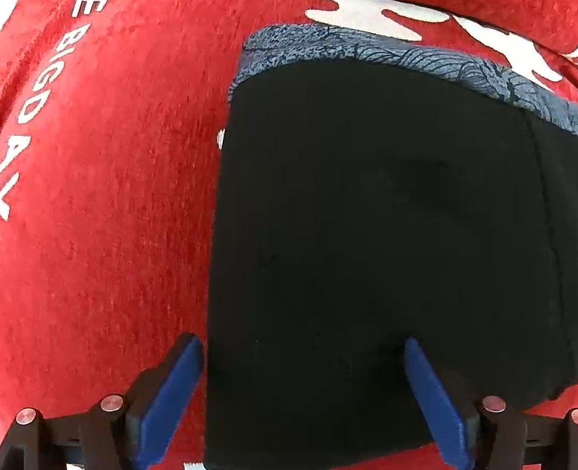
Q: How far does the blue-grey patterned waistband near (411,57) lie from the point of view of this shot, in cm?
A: around 13.2 cm
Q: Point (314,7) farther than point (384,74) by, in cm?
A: around 9.6 cm
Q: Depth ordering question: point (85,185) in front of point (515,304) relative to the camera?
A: no
